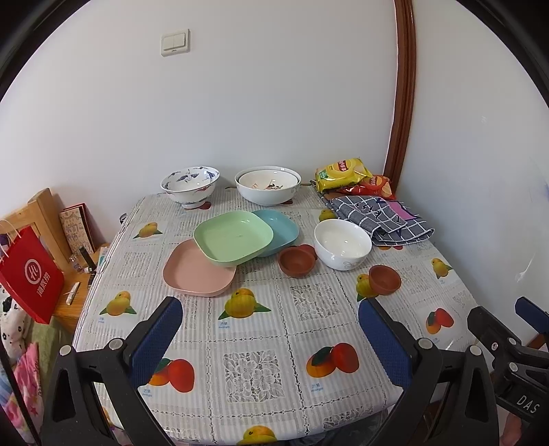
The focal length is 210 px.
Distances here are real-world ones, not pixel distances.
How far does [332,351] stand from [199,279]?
270 millimetres

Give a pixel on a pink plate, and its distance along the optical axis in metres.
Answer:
(197, 270), 0.398 metres

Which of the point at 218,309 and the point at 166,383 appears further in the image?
the point at 218,309

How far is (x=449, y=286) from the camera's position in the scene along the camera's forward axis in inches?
14.40

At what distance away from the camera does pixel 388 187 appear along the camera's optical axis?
603mm

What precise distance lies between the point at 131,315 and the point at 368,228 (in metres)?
0.522

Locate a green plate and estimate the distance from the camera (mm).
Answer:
[232,238], 439 mm

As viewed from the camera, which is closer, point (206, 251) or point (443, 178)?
point (206, 251)

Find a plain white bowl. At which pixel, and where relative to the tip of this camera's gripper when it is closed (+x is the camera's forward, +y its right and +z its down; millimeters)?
(342, 243), offset (325, 160, -24)

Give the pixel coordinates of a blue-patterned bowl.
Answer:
(189, 185)

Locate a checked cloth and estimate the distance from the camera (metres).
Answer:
[381,215], 0.537 metres

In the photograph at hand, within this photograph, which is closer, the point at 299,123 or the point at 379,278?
the point at 379,278

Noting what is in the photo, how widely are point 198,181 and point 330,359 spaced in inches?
24.40

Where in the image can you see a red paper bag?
[31, 274]

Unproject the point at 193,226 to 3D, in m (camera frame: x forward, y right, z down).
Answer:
(0.519, -0.199, -0.031)

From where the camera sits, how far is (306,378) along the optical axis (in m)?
0.250

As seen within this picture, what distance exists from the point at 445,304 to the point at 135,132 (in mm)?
999

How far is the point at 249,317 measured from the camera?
0.331 meters

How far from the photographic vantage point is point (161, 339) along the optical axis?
8.1 cm

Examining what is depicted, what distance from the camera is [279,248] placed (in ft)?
1.411

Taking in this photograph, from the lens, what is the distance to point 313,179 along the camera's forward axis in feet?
2.488

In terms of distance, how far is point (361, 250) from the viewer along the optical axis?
0.413 m

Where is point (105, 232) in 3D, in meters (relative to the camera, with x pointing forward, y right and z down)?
(0.708, -0.717, -0.028)
